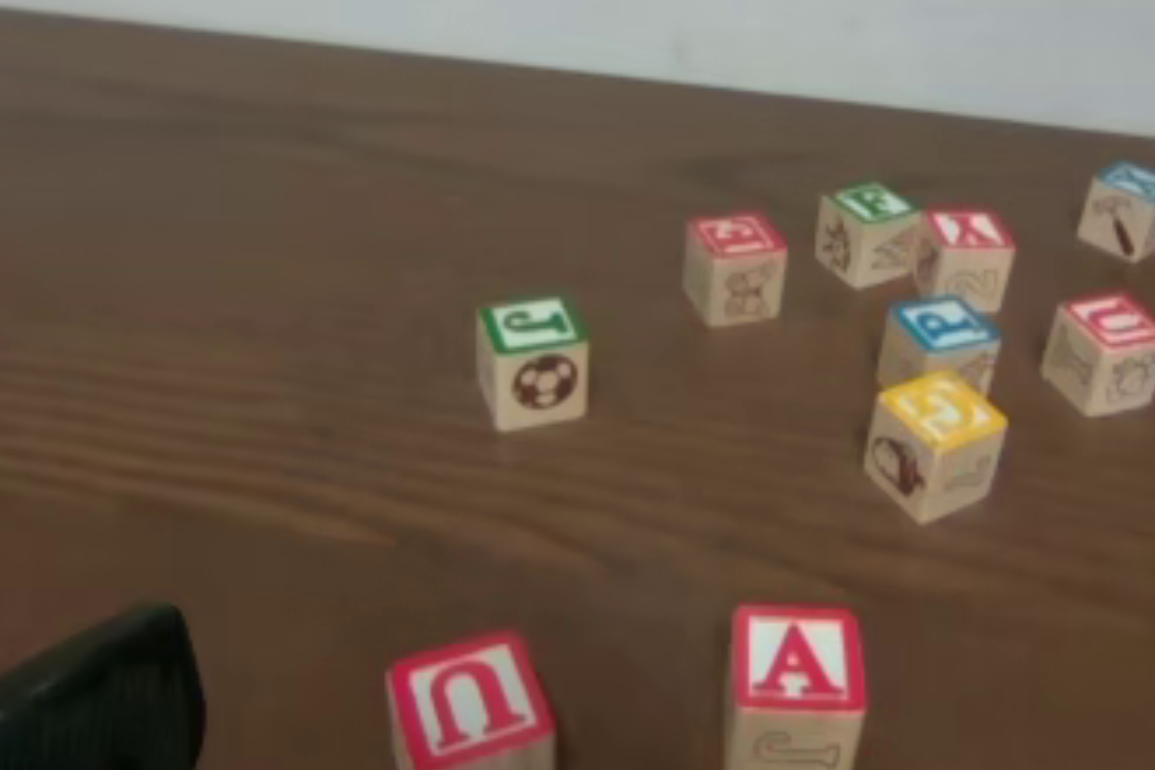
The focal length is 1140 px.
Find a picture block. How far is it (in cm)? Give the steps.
Pixel: (736, 246)
Edge pixels: (735, 215), (735, 323)
Apparent size = 323 - 215 = 108 px
True size ~ 4.1 cm
Depth = focal length * true size / apparent size = 1140 * 4.1 / 108 = 43.3 cm
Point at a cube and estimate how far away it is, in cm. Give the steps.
Pixel: (936, 425)
Edge pixels: (883, 393), (985, 495)
Apparent size = sqrt((985 - 883)**2 + (495 - 393)**2) = 144 px
True size ~ 4.6 cm
Depth = focal length * true size / apparent size = 1140 * 4.6 / 144 = 36.4 cm
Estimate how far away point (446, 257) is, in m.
0.454
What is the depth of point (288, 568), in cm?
31.1
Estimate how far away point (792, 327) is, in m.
0.434
